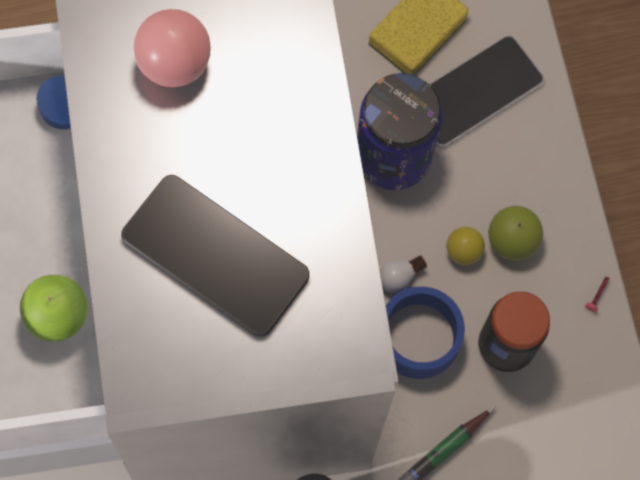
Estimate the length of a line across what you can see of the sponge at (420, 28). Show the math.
Real size ≈ 7.1 cm
Endpoints: (396, 5), (440, 47)
Apparent size = √((440 - 396)² + (47 - 5)²) = 61 px
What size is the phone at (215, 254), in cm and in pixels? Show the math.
Real size ≈ 15.3 cm
Endpoints: (142, 203), (289, 306)
Apparent size = √((289 - 142)² + (306 - 203)²) = 179 px
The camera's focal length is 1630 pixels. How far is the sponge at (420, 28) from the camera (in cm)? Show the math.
Distance = focal length × real size / apparent size = 1630 × 7.1 / 61 = 189.7 cm
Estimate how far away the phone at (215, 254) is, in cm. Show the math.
Distance = focal length × real size / apparent size = 1630 × 15.3 / 179 = 139.3 cm
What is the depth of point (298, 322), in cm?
136.8
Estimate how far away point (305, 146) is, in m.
1.41
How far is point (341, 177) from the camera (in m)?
1.41
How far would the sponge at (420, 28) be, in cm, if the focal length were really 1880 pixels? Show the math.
Distance = focal length × real size / apparent size = 1880 × 7.1 / 61 = 218.8 cm
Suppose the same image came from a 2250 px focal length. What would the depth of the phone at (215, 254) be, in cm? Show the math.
Distance = focal length × real size / apparent size = 2250 × 15.3 / 179 = 192.3 cm
